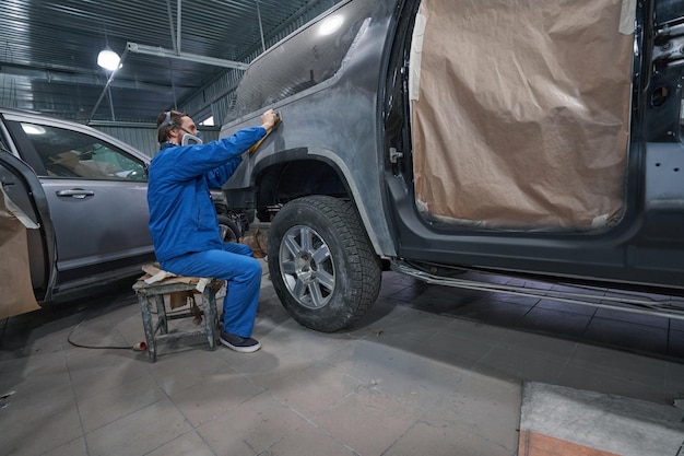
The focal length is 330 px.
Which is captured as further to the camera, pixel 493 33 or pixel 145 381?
pixel 145 381

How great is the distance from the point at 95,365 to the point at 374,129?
229 centimetres

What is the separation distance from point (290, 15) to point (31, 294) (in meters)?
6.71

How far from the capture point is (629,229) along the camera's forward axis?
3.92 feet

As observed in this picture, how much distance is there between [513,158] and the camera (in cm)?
141

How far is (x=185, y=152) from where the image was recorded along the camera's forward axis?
6.79 feet

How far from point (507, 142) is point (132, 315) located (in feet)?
10.8

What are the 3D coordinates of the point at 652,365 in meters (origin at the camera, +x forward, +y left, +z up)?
(1.70, -1.58, -0.70)

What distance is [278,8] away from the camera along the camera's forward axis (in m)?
6.54

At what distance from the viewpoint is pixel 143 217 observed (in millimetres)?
3324

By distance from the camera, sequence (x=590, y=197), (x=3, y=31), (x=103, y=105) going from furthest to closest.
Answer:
(x=103, y=105) > (x=3, y=31) > (x=590, y=197)

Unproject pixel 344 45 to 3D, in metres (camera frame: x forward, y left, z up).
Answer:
(2.03, -0.02, 1.11)

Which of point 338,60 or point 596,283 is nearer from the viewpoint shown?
point 596,283

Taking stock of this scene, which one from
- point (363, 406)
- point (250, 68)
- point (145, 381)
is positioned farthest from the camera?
point (250, 68)

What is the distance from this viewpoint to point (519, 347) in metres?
1.98

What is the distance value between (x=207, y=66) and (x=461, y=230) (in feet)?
33.8

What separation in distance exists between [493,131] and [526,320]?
5.00 feet

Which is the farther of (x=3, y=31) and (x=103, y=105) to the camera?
(x=103, y=105)

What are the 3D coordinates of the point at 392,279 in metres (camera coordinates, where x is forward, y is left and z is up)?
(3.49, -0.53, -0.54)

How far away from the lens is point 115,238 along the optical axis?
10.0 feet

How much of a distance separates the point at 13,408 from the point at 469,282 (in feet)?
8.12

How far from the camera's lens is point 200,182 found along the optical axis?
2.29 metres

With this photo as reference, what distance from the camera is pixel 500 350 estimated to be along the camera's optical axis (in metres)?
1.96
